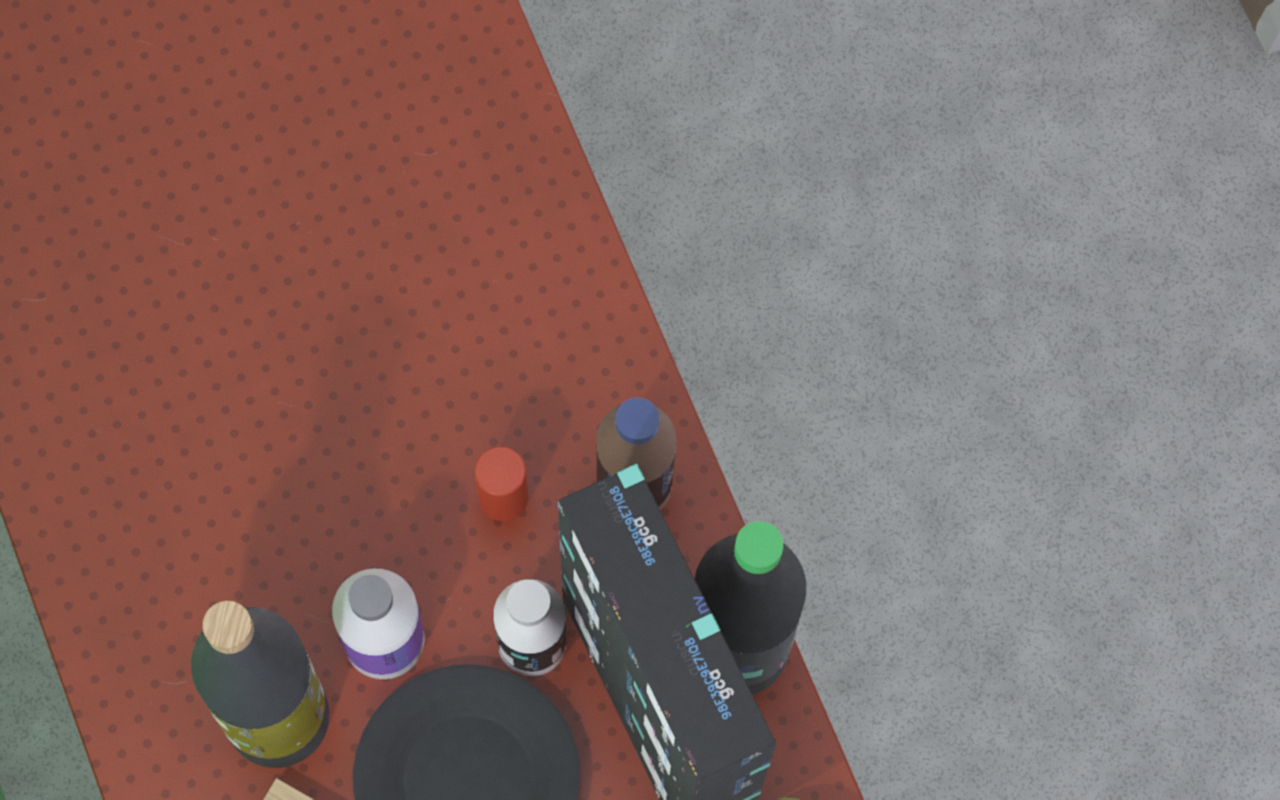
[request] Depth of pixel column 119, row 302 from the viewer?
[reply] Roughly 7.2 feet.
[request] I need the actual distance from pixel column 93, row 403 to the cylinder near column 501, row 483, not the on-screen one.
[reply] Roughly 1.1 feet.
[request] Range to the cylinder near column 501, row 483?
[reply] Roughly 6.8 feet.
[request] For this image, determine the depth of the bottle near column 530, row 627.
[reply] Roughly 6.6 feet.
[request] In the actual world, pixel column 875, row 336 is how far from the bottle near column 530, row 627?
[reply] Roughly 4.1 feet.
